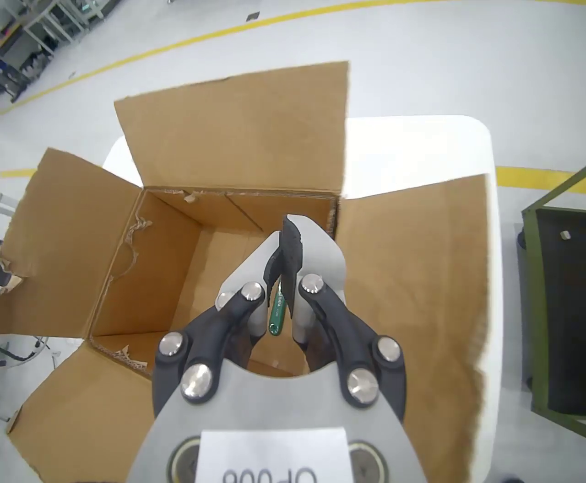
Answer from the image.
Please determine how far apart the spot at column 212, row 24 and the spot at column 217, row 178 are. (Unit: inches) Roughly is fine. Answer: 104in
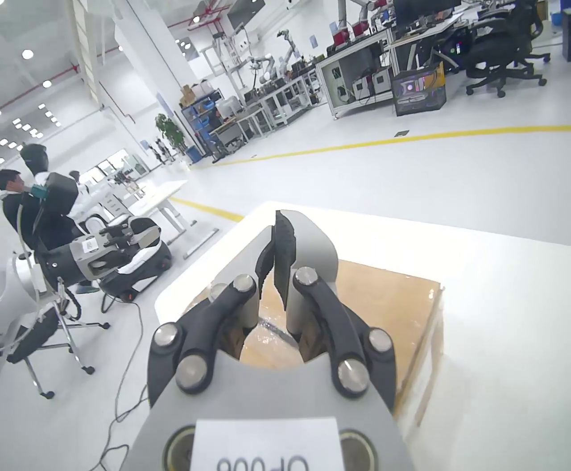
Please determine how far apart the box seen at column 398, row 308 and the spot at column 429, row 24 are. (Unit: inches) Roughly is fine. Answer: 144in
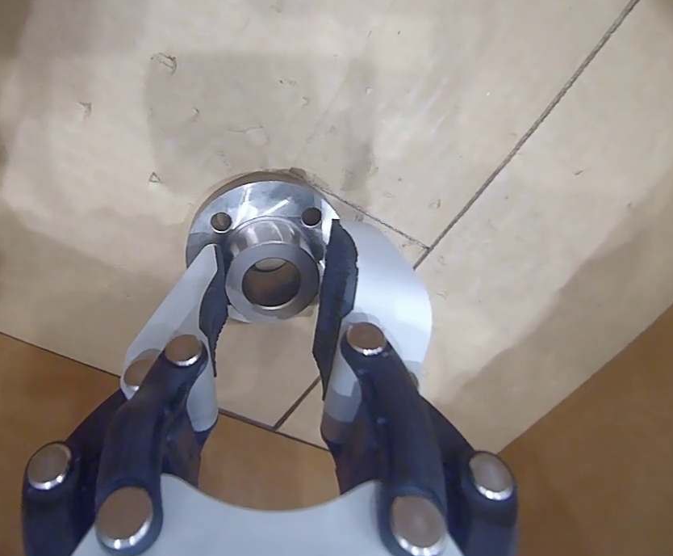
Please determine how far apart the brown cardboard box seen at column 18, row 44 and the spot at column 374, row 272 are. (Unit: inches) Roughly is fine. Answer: 5in
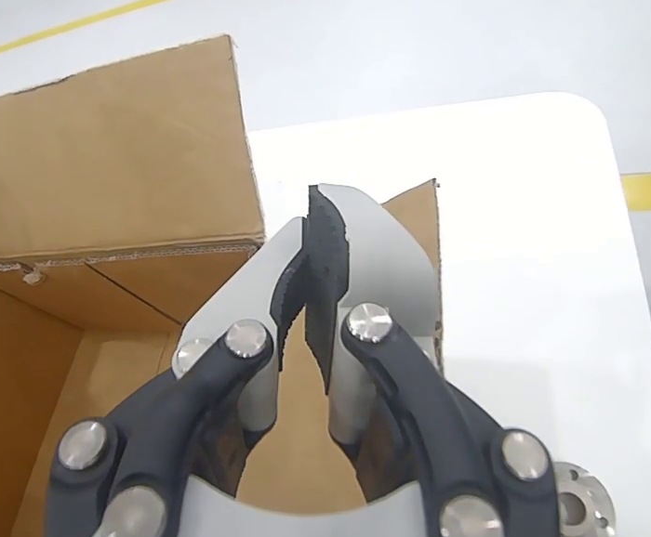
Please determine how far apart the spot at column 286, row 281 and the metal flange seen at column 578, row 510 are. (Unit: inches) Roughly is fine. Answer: 11in
